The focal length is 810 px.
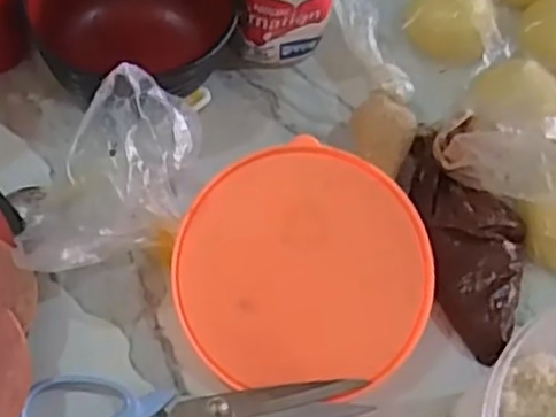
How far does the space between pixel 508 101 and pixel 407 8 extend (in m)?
0.118

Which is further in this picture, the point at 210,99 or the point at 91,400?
the point at 210,99

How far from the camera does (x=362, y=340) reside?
480mm

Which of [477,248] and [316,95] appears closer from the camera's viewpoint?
[477,248]

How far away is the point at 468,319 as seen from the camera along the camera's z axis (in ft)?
1.660

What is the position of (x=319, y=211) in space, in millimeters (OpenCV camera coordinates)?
(25, 2, 481)

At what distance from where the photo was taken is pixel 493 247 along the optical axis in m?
0.504

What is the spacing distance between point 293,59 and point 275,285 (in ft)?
0.649

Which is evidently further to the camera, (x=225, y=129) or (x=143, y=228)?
(x=225, y=129)

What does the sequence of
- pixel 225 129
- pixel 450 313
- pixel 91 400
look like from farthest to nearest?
pixel 225 129
pixel 450 313
pixel 91 400

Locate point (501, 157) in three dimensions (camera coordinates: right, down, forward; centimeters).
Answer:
(13.5, -3.1, 49.6)

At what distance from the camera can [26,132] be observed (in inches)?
21.75

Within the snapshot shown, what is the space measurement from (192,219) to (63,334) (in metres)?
0.105

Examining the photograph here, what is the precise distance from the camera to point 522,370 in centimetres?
44.6

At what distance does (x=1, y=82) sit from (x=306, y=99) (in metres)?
0.220

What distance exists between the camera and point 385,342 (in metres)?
0.480

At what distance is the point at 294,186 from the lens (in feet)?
1.572

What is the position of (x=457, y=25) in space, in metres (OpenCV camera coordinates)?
(0.129, -0.132, 0.584)

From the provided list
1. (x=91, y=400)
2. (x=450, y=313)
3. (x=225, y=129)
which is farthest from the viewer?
(x=225, y=129)

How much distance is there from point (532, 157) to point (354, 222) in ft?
0.370

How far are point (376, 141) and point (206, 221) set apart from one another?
0.133m

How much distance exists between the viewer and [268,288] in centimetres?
47.7

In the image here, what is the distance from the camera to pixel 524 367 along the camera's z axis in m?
0.446
